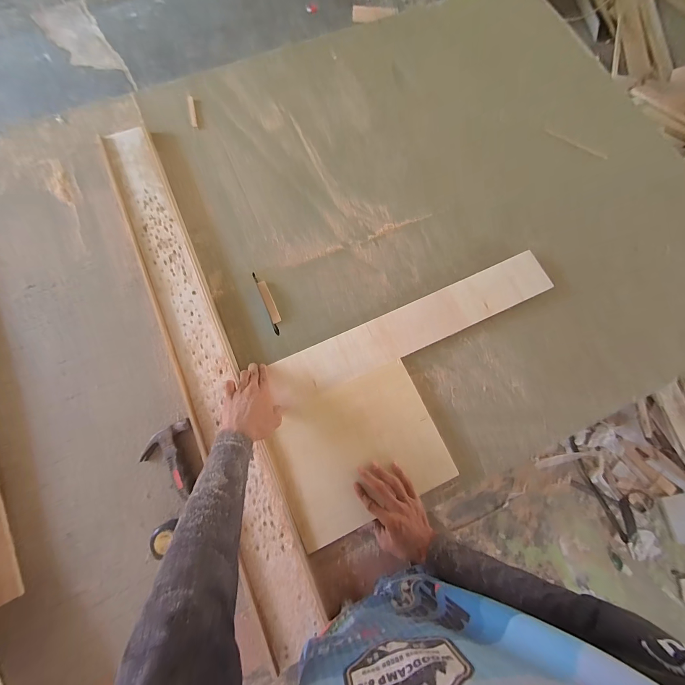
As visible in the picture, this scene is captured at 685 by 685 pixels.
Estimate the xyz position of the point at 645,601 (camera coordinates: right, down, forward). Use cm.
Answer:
(117.5, 100.4, 118.3)

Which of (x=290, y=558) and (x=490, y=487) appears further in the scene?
(x=490, y=487)

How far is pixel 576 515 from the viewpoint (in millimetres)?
1235

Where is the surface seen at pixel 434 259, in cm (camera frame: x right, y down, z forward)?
(21.0, -19.1, 69.9)

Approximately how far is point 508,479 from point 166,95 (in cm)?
174.0

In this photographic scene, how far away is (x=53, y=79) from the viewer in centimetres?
156.2

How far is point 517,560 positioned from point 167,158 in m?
1.801

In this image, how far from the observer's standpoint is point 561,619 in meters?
0.352

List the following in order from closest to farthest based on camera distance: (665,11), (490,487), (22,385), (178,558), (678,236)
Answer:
(178,558)
(22,385)
(678,236)
(490,487)
(665,11)

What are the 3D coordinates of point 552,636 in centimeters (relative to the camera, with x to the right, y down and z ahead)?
(18.7, 26.2, 27.2)

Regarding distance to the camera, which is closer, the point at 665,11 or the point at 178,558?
the point at 178,558

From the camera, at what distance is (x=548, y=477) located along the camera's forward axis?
4.199ft

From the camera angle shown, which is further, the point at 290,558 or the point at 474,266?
the point at 474,266

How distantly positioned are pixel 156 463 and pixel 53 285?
0.451 metres

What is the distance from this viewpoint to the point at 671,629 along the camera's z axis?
1.184m

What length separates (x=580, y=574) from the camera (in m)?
1.219

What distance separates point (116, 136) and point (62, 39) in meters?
1.752

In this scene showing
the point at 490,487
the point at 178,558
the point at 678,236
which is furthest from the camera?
the point at 490,487

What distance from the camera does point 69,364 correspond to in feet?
2.062

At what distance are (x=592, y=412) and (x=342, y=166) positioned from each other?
78.1cm

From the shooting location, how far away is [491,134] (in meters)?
0.753

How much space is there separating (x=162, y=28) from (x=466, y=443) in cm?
248.5

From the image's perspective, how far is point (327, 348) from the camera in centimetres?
63.4
